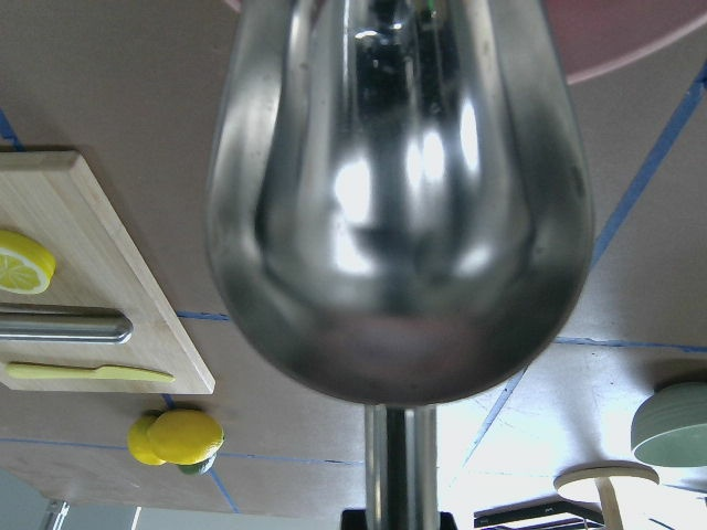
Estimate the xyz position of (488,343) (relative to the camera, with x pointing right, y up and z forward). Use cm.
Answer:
(2.8, -1.7, 10.7)

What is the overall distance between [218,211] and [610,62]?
129mm

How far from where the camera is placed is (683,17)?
149mm

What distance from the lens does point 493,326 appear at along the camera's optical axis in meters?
0.106

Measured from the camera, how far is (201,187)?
34.2cm

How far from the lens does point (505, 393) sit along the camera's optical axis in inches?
22.38

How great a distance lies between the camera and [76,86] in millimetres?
285

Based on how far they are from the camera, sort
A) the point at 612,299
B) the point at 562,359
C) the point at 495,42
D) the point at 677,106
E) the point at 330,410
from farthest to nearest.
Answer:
the point at 330,410, the point at 562,359, the point at 612,299, the point at 677,106, the point at 495,42

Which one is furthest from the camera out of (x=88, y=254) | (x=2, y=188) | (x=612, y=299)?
(x=612, y=299)

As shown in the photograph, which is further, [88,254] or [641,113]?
[88,254]

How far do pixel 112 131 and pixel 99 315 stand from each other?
20.2 centimetres

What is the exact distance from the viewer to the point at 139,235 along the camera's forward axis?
387 mm

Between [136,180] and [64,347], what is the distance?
0.253 meters

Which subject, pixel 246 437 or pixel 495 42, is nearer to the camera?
pixel 495 42

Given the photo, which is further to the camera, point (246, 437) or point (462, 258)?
point (246, 437)

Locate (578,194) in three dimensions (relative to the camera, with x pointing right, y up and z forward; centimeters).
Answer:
(4.8, 1.5, 11.1)

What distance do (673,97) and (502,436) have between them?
0.510 meters

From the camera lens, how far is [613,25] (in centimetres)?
16.0

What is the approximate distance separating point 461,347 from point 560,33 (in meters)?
0.120

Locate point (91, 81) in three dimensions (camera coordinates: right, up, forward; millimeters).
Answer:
(-146, 101, 282)

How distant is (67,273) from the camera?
403 mm

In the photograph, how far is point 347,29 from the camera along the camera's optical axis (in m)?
0.097

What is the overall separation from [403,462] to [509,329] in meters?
0.036
